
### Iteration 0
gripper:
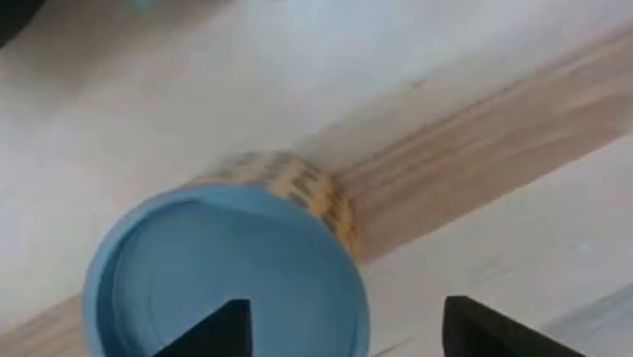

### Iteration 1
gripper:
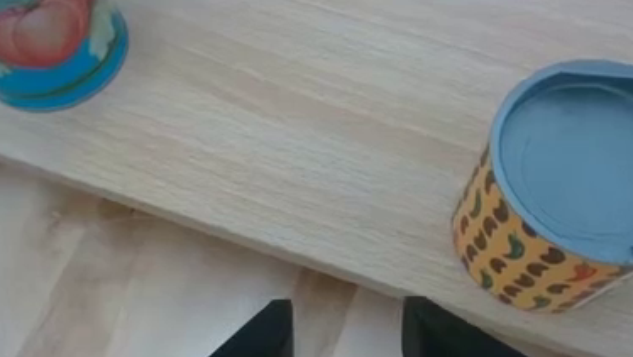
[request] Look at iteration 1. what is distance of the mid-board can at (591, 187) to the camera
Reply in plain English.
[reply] 161 mm or so.
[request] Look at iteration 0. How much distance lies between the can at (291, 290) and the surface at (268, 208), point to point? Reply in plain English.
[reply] Roughly 22 mm.

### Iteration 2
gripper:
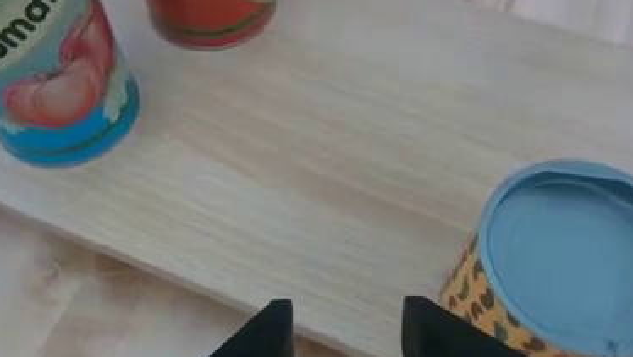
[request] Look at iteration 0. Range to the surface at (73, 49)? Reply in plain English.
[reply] I'd say 168 mm.

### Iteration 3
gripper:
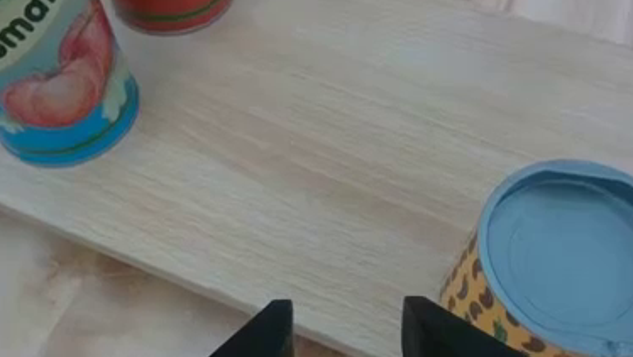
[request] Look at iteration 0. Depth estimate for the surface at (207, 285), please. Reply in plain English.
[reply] Approximately 125 mm.

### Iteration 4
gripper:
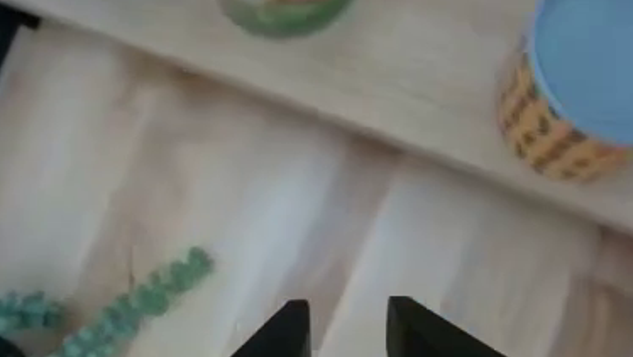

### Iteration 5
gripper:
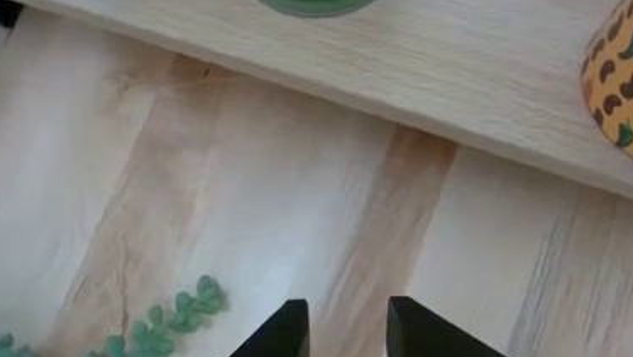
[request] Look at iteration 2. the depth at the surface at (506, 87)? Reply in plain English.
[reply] Looks like 272 mm.
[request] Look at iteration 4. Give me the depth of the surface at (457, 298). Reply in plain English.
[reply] I'd say 253 mm.
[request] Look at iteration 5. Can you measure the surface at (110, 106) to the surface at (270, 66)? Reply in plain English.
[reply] That's roughly 93 mm.
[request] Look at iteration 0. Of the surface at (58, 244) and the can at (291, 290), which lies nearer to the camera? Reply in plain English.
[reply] Looks like the can at (291, 290).
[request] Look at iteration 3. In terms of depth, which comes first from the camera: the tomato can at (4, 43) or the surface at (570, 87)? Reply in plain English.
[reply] I'd say the tomato can at (4, 43).
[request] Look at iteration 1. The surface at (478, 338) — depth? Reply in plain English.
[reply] Estimated at 84 mm.
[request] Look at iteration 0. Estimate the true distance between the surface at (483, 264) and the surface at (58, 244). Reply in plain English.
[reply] Around 139 mm.
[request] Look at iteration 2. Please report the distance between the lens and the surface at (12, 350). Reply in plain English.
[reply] Depth: 244 mm.
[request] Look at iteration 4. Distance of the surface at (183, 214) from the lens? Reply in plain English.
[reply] The surface at (183, 214) sits about 280 mm away.
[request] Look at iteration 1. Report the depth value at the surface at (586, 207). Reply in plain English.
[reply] It's 158 mm away.
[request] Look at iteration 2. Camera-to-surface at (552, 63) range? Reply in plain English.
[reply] 280 mm or so.
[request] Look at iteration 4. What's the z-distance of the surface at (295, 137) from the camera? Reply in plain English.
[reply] It's about 279 mm away.
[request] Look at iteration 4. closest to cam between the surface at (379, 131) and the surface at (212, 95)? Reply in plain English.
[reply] The surface at (379, 131) is nearer the lens.
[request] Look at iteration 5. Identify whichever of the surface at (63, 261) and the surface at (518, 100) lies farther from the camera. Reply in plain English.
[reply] The surface at (63, 261) is deeper.
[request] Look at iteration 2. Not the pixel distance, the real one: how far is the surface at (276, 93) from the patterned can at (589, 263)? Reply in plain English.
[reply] About 157 mm, straight-line.
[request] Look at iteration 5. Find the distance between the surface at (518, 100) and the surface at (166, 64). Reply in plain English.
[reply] Best guess: 153 mm.
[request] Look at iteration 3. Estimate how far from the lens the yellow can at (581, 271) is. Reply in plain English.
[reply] That's 169 mm.
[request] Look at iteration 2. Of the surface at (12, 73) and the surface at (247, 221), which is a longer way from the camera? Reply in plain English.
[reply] The surface at (247, 221).
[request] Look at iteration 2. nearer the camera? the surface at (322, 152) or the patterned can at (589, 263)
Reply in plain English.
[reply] Looks like the patterned can at (589, 263).
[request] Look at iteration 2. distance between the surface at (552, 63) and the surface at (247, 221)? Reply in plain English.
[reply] ~170 mm
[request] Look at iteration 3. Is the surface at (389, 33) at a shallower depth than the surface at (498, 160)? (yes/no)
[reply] no
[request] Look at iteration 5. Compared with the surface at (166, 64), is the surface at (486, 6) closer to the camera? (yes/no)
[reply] yes
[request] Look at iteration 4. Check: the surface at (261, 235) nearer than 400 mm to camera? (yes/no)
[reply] yes
